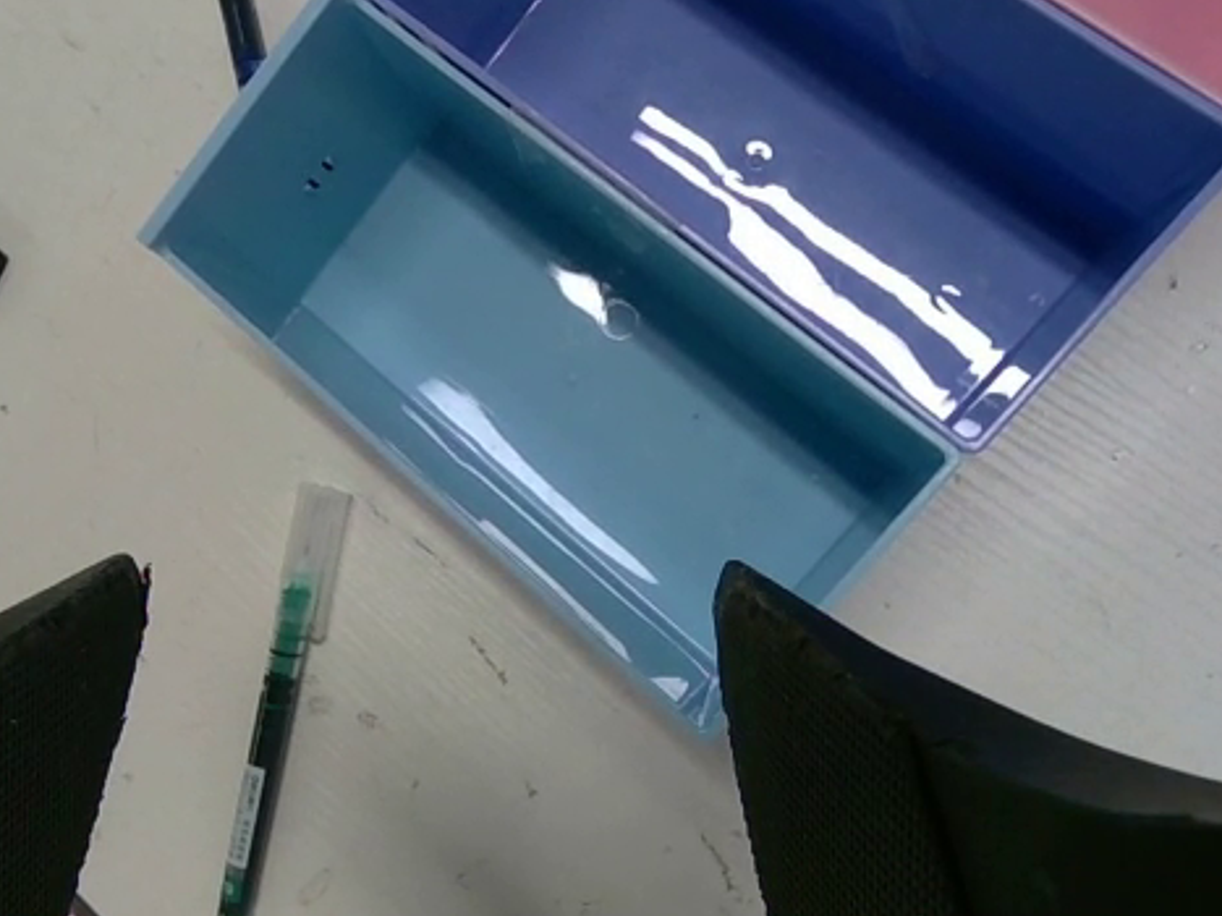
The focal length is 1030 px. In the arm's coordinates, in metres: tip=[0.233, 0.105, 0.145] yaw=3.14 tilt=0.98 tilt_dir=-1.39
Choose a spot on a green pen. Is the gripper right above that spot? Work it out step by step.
Green pen: pixel (273, 728)
Going straight down, the gripper lands at: (529, 569)
Offset right in the picture ≈ -0.088 m
Offset up in the picture ≈ -0.048 m
Picture right, in the arm's axes = (cos(yaw), sin(yaw)) = (cos(3.14), sin(3.14)) = (-1.000, 0.002)
Picture up, in the arm's axes = (-sin(yaw), cos(yaw)) = (-0.002, -1.000)
Move = offset right · picture right + offset up · picture up = -0.088 · (-1.000, 0.002) + (-0.048) · (-0.002, -1.000) = (0.088, 0.048) m
Target = tip + move = (0.233, 0.105) + (0.088, 0.048) = (0.321, 0.153) m
Length of the move = √(0.088² + 0.048²) = 0.100 m
Lined up (within 0.02 m)? 0.100 ≥ 0.02, so no
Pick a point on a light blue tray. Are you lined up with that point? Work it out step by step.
Light blue tray: pixel (247, 166)
Going straight down, the gripper lands at: (529, 569)
Offset right in the picture ≈ -0.068 m
Offset up in the picture ≈ 0.094 m
Picture right, in the arm's axes = (cos(yaw), sin(yaw)) = (cos(3.14), sin(3.14)) = (-1.000, 0.002)
Picture up, in the arm's axes = (-sin(yaw), cos(yaw)) = (-0.002, -1.000)
Move = offset right · picture right + offset up · picture up = -0.068 · (-1.000, 0.002) + 0.094 · (-0.002, -1.000) = (0.068, -0.094) m
Target = tip + move = (0.233, 0.105) + (0.068, -0.094) = (0.301, 0.011) m
Length of the move = √(0.068² + (-0.094)²) = 0.116 m
Lined up (within 0.02 m)? 0.116 ≥ 0.02, so no
